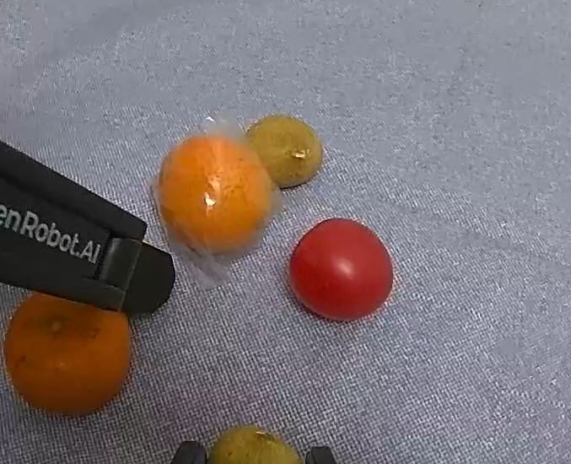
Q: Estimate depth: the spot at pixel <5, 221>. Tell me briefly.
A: About 0.090 meters.
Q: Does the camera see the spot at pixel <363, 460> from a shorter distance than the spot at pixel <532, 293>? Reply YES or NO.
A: YES
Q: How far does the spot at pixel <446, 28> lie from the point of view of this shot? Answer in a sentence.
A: I'd say 0.306 meters.
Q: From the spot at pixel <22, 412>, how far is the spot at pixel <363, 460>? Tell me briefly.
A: 0.106 meters or so.
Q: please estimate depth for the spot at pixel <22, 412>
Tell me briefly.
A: About 0.180 meters from the camera.
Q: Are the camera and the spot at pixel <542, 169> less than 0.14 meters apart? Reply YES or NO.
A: NO
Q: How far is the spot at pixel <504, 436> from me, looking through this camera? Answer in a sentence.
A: The camera is 0.172 meters from the spot at pixel <504, 436>.
